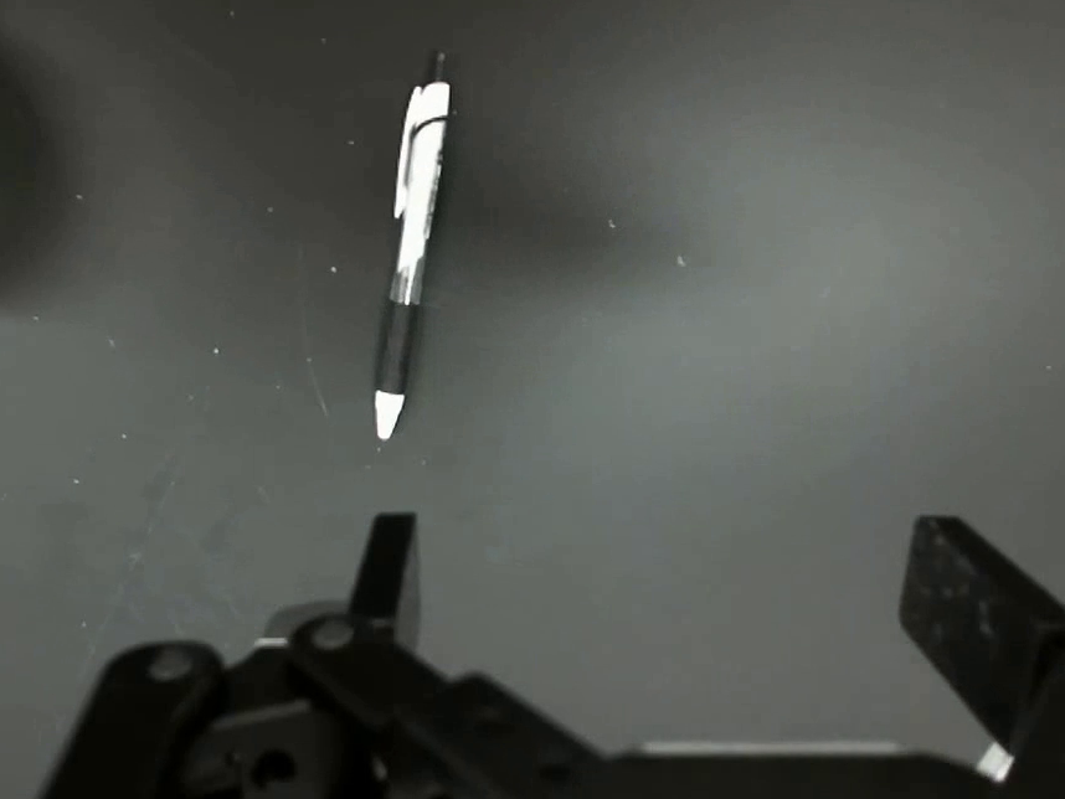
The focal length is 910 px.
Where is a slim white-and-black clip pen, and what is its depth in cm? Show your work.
Location: (413, 249)
Endpoints: (380, 441), (436, 54)
Size in pixels = √((436 − 380)² + (441 − 54)²) = 391 px
Physical size ≈ 14.3 cm
Depth = focal length × physical size ÷ size in pixels = 910 × 14.3 ÷ 391 = 33.3 cm
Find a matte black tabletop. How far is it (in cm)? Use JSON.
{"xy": [754, 398], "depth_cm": 35.7}
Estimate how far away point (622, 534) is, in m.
0.376
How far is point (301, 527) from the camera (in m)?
0.375
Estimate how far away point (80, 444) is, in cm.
36.4
